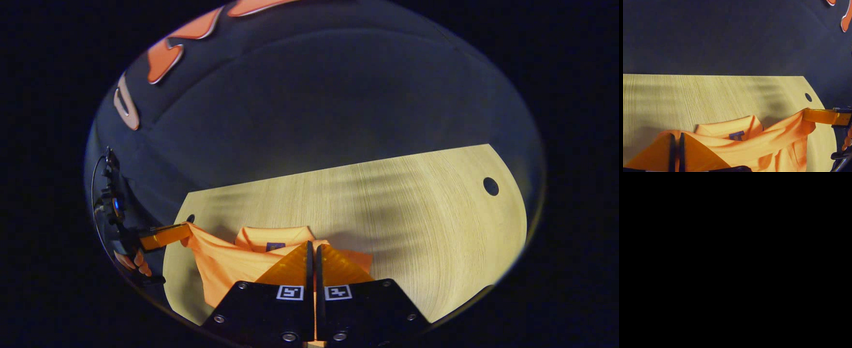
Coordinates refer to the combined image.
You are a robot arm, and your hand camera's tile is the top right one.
Distance of the orange cotton polo shirt at (771, 150) relative to the spot at pixel (714, 28)?
about 0.316 m
Which lies at the greater depth: the orange cotton polo shirt at (771, 150) or the spot at pixel (735, 2)?
the orange cotton polo shirt at (771, 150)
Tell me the distance from the camera to the spot at pixel (644, 41).
about 0.199 m
Depth check: which is nearer the camera, the spot at pixel (725, 75) or the spot at pixel (626, 97)?
the spot at pixel (626, 97)
Give me the depth of the spot at pixel (714, 28).
about 0.248 m
Can you tell how far the spot at pixel (714, 129) is from the camera?
about 0.270 m
